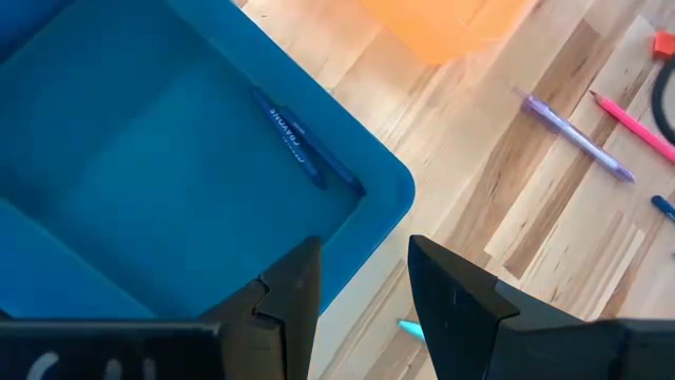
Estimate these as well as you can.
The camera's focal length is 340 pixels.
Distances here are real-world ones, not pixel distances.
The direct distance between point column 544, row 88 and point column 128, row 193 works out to 34.9 cm.
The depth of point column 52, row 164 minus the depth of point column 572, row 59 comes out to -8.8 cm.
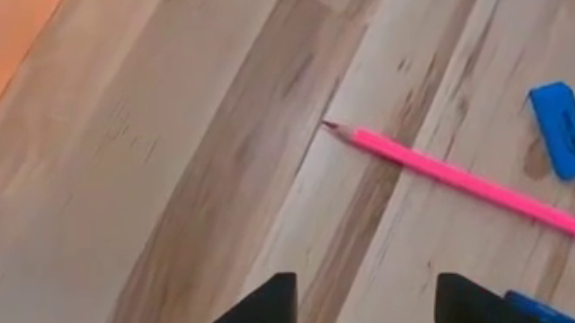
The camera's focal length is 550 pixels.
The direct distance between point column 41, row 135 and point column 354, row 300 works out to 15.0 cm.
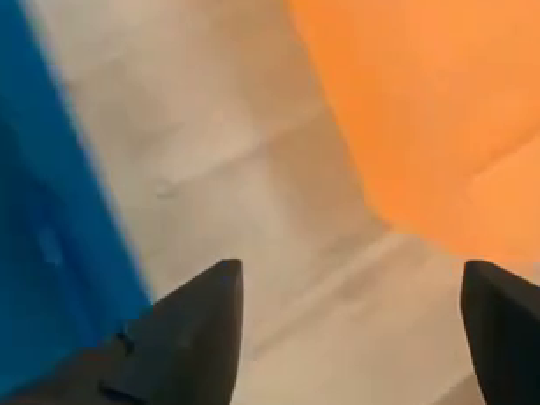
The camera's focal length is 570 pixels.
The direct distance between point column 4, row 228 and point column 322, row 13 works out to 13.4 cm.
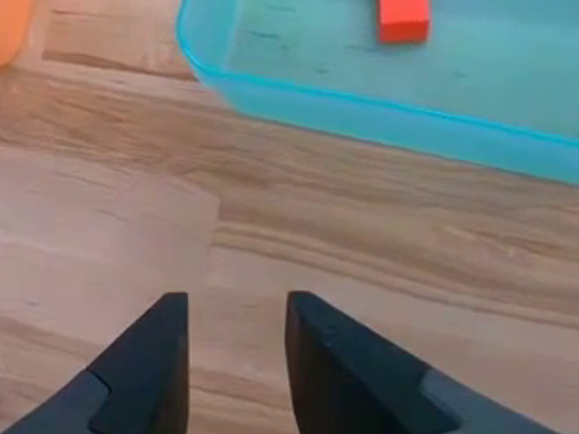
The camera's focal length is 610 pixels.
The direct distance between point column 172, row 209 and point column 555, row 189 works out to 16.0 cm.
